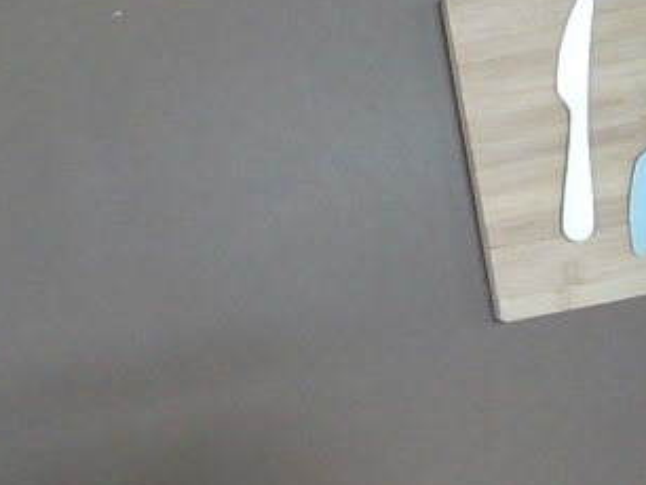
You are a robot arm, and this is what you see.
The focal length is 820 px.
range to pixel 296,365: 23.6 in.
dist pixel 296,365 to pixel 142,441: 5.0 in.
pixel 467,479 distance from lens: 23.8 in.
pixel 142,441 z-depth: 23.4 in.
